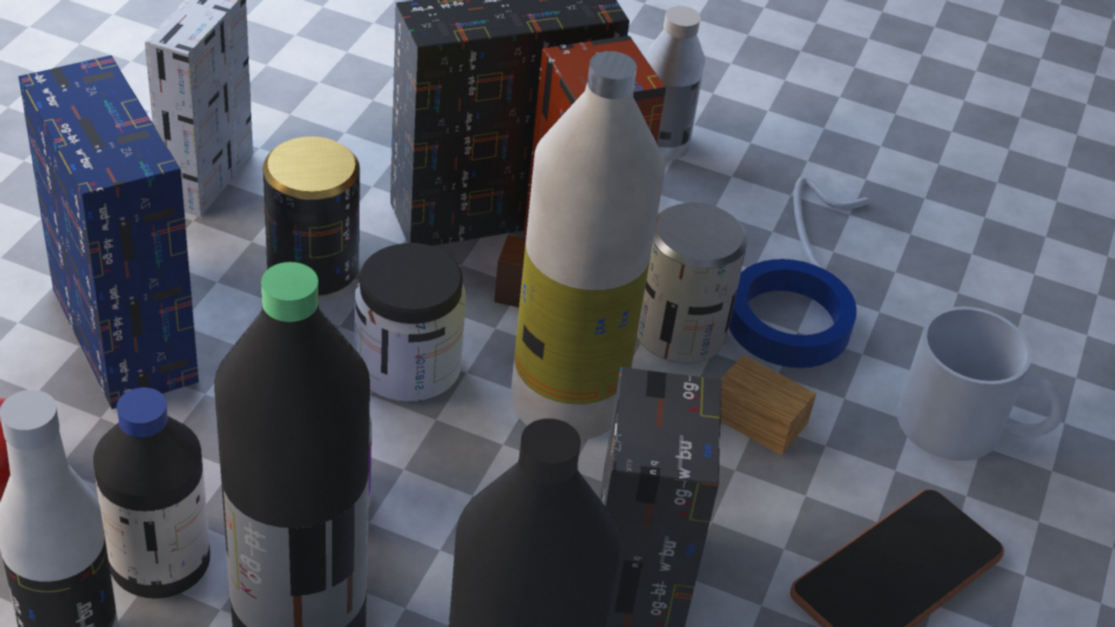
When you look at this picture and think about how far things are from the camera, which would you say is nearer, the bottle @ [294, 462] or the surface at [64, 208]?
the bottle @ [294, 462]
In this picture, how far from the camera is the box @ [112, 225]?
112.8 cm
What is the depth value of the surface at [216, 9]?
133.4 cm
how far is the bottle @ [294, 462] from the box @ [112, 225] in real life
27.7 cm
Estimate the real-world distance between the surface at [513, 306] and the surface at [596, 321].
19.4 cm
